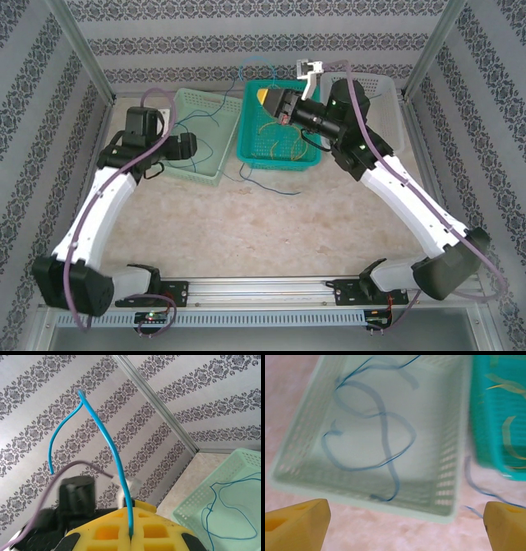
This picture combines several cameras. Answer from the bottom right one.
1. I need to know whether the pale green basket at (x=449, y=470) is less than 300 millimeters from the hand's fingertips.
yep
